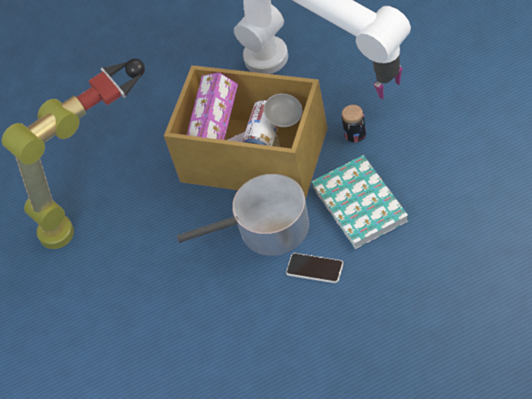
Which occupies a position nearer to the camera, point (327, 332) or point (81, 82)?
point (327, 332)

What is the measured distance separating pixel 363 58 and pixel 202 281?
2.919 feet

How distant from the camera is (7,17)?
4.155 metres

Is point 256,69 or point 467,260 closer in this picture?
point 467,260

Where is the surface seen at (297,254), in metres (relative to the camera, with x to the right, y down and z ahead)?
(0.086, 0.152, 3.427)

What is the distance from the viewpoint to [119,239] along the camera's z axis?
3.559 metres

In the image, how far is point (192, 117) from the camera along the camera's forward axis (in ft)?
11.508

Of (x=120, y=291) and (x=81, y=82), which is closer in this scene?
(x=120, y=291)

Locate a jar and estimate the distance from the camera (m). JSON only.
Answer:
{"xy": [353, 123], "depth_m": 3.556}

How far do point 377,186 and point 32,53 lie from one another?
4.186 feet

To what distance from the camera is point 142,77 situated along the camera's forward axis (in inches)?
153.71

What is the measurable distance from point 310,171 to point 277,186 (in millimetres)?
113

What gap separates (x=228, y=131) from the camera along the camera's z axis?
372.2cm

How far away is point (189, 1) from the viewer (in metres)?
4.065

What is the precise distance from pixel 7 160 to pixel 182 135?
2.129 feet

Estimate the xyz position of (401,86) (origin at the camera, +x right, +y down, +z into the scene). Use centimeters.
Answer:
(40.5, -33.6, 372.2)

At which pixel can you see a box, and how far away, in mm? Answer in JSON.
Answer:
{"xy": [213, 106], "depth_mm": 3476}

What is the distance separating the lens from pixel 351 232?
11.208ft

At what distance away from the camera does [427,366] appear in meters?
3.181
